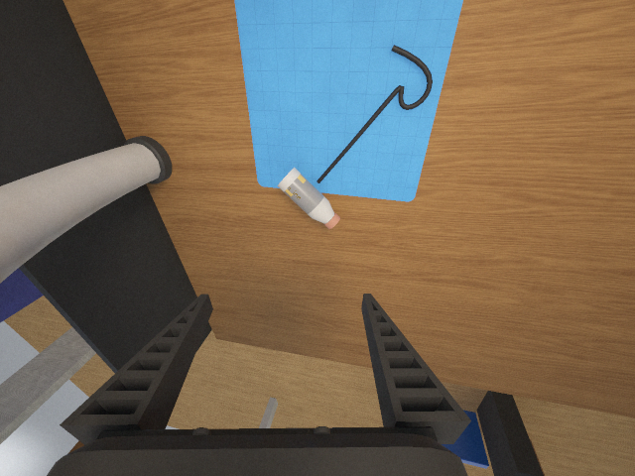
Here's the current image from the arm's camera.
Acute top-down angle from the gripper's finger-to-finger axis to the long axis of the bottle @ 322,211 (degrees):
42
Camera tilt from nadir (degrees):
36
